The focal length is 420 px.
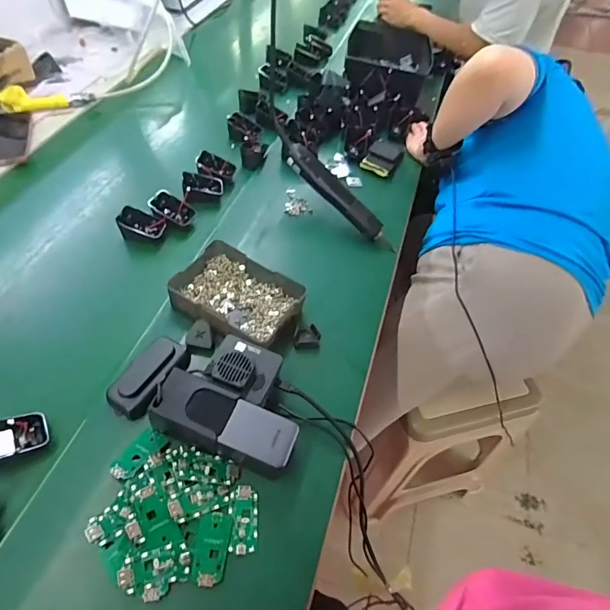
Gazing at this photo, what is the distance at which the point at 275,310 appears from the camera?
0.576m

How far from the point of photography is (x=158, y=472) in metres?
0.425

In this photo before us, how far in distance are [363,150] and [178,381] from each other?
608 mm

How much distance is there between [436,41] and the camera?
1.267m

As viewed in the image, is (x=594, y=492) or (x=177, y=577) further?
(x=594, y=492)

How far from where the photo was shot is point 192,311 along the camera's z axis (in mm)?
553

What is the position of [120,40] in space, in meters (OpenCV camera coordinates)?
(-0.479, -0.682, 1.091)

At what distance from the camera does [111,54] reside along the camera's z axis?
1063 mm

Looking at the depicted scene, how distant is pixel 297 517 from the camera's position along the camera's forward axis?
16.96 inches

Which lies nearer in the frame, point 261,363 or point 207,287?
point 261,363

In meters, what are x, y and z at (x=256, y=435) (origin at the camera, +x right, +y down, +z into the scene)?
(-0.051, 0.137, 0.430)

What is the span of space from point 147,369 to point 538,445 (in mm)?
1229

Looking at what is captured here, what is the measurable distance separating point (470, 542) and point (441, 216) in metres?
0.886

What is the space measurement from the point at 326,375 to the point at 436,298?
246 mm

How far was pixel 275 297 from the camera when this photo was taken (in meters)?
0.596

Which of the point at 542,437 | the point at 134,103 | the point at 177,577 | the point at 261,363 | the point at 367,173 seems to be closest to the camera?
the point at 177,577

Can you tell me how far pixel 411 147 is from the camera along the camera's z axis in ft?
2.947

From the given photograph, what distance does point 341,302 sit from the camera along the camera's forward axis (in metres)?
0.738

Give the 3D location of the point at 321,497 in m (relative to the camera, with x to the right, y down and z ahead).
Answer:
(0.018, 0.212, 0.450)

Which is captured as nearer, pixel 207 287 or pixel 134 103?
pixel 207 287

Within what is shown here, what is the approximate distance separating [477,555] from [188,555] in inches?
39.66

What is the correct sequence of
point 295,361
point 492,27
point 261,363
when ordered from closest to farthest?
point 261,363 < point 295,361 < point 492,27

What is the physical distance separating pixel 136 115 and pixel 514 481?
1.390 meters
